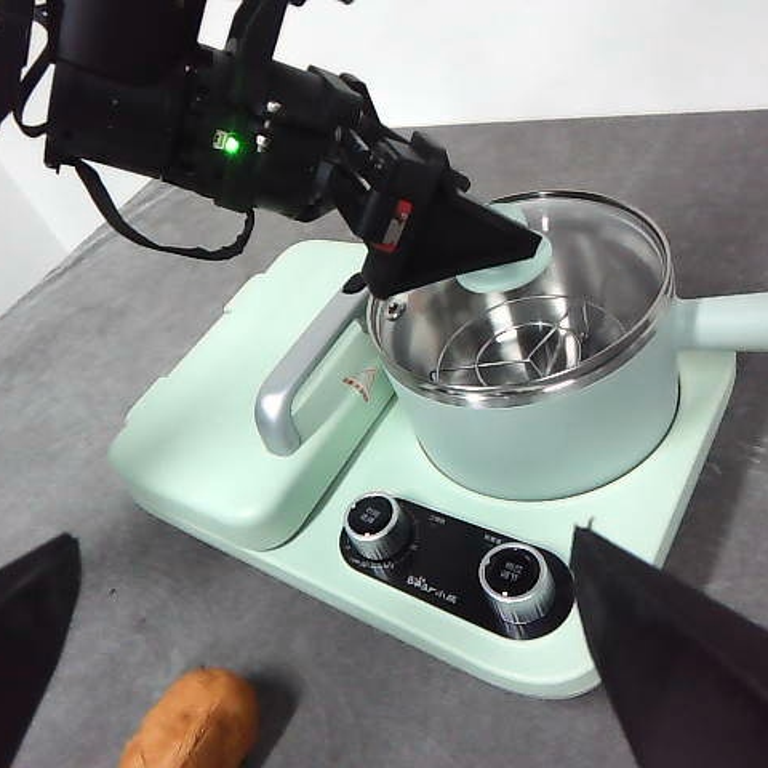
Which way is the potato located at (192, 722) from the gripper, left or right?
left
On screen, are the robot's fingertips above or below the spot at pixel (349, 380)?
below
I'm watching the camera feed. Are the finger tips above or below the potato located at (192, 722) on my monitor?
above
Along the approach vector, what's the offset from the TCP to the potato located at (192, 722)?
19 cm
